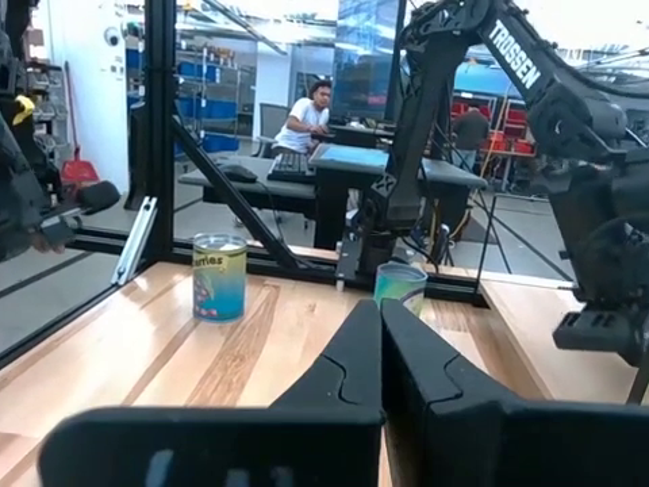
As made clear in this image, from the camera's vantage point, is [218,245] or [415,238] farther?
[415,238]

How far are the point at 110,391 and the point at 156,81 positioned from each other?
1.603 ft

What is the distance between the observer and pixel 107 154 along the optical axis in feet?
12.837

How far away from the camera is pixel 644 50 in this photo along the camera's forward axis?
3949mm

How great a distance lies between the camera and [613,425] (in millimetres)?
33

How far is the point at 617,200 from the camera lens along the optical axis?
0.377 m

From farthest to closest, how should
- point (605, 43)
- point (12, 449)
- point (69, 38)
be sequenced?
1. point (605, 43)
2. point (69, 38)
3. point (12, 449)

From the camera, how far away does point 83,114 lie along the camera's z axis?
379.1 centimetres

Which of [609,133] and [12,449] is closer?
[12,449]

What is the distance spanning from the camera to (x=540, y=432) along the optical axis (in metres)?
0.035

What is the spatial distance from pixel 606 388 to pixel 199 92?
4673 mm

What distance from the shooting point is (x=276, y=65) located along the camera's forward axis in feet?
14.560

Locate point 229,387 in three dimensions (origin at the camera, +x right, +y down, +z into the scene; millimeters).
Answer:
(-96, 146, 440)

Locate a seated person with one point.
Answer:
(304,119)

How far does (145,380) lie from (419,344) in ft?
1.405

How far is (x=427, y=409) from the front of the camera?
0.062m

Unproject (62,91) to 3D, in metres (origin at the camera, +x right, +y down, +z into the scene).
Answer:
(-2.232, -1.299, 3.723)

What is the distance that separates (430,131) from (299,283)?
1.034 ft
